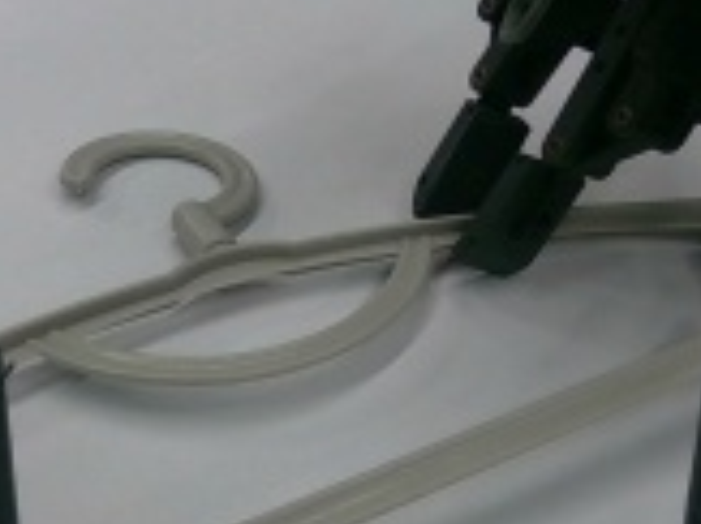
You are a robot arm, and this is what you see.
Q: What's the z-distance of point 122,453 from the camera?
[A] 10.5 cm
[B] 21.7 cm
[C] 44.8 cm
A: [B] 21.7 cm
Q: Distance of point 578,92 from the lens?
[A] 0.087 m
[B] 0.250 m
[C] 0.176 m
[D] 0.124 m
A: [B] 0.250 m
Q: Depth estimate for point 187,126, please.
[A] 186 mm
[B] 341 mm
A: [B] 341 mm
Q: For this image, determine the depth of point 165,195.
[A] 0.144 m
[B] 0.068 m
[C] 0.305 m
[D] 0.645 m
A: [C] 0.305 m
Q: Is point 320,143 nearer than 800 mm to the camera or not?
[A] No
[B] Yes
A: [B] Yes
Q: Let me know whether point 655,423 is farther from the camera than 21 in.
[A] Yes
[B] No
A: [B] No
